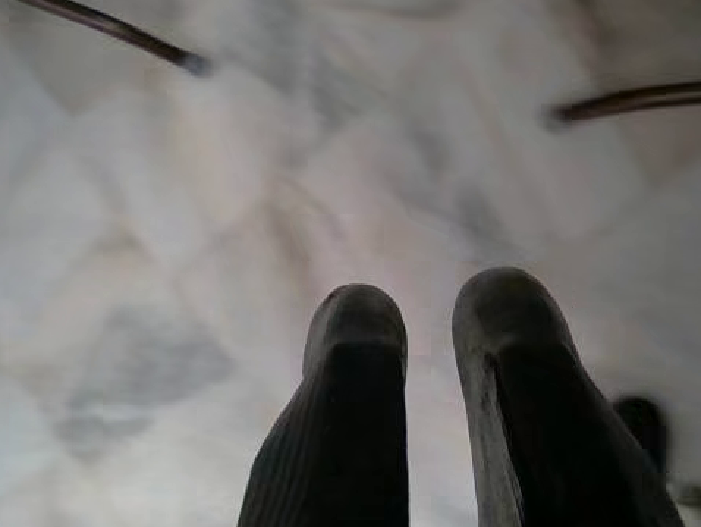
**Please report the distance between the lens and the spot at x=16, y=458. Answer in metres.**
Around 0.861 m.

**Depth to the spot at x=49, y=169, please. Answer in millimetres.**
Close to 878 mm.

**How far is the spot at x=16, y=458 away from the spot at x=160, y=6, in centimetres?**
My estimate is 65.1 cm.

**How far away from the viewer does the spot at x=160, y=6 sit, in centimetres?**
86.6 cm.

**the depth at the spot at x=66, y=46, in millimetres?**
Close to 890 mm.

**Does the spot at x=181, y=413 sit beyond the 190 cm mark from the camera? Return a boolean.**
False

